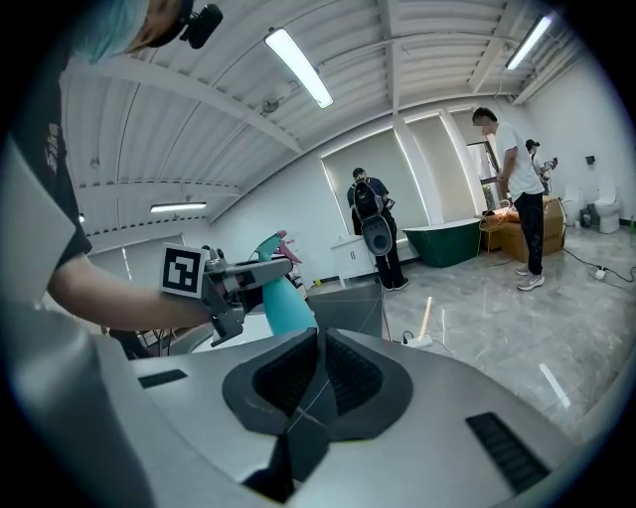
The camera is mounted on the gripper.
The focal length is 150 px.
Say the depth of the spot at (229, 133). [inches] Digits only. 66.5
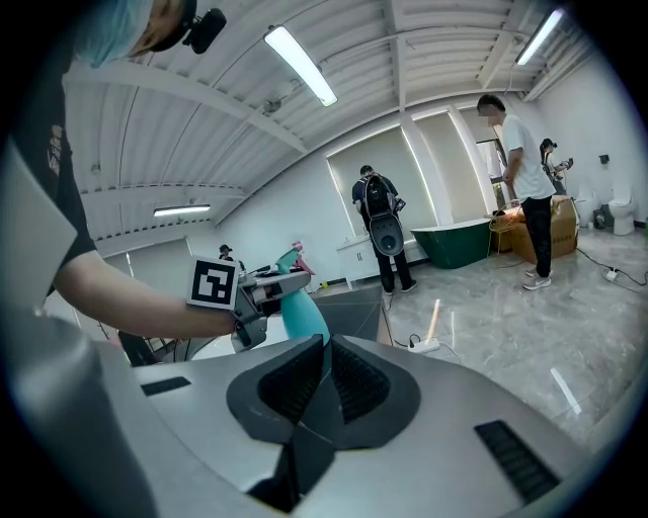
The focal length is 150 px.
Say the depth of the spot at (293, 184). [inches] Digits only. 122.7
